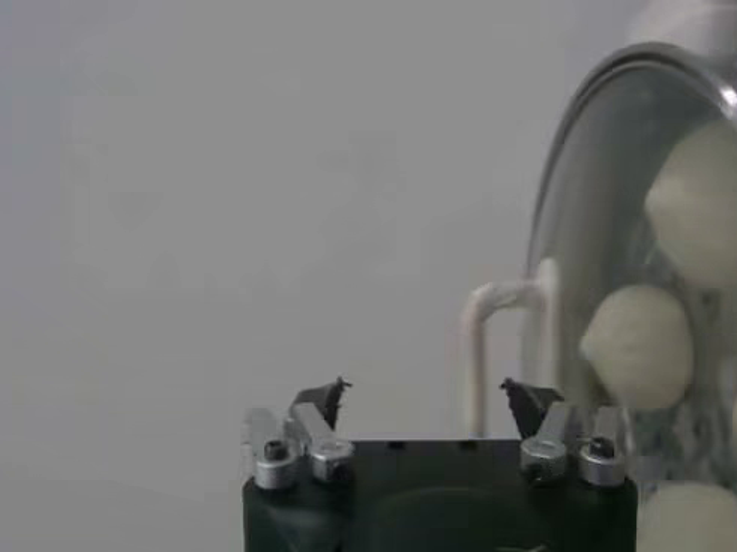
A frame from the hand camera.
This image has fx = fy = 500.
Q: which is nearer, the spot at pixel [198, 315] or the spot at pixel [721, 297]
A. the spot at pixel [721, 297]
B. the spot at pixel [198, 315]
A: A
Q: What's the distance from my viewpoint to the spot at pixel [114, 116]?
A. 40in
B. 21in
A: B
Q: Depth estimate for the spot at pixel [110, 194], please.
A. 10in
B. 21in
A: B
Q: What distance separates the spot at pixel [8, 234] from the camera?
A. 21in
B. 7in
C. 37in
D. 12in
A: A
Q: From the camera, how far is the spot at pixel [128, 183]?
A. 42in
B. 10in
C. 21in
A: C
